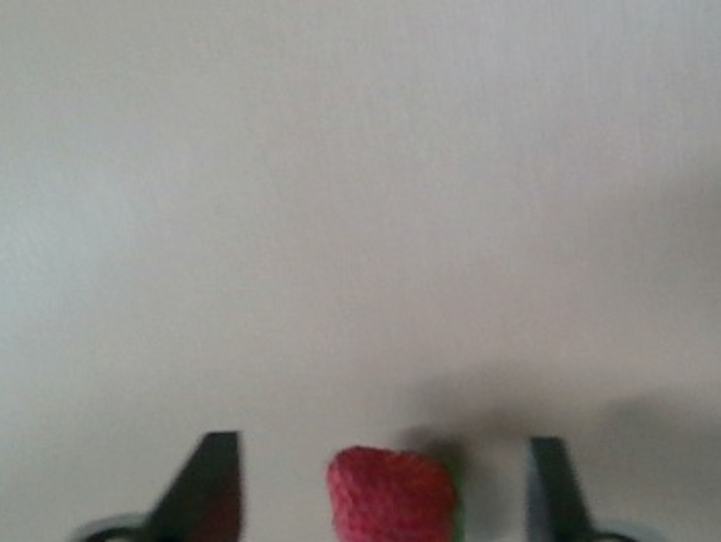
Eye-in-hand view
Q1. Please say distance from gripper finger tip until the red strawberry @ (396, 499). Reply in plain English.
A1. Straight-line range from the fingertips to the red strawberry @ (396, 499): 8 millimeters.

